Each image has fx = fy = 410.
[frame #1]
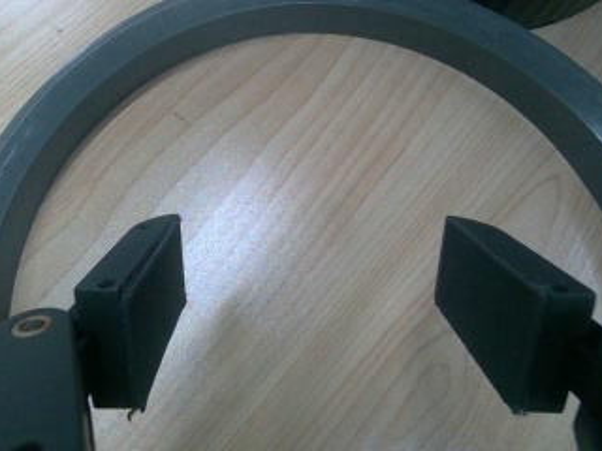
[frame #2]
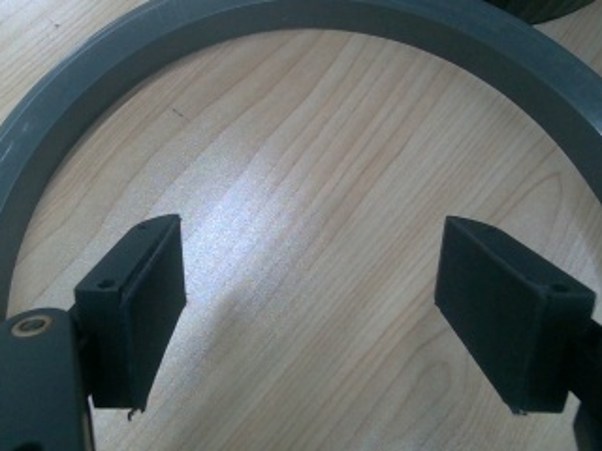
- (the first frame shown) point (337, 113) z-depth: 17 centimeters
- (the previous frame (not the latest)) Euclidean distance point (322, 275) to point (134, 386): 9 centimeters
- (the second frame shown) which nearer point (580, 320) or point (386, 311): point (580, 320)
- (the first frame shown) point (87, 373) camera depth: 7 centimeters
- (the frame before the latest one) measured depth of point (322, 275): 15 centimeters
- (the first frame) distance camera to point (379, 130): 17 centimeters
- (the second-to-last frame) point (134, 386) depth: 7 centimeters
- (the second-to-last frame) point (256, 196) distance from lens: 16 centimeters
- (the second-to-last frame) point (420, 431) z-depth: 14 centimeters
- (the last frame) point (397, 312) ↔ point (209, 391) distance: 7 centimeters
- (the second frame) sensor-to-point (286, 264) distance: 15 centimeters
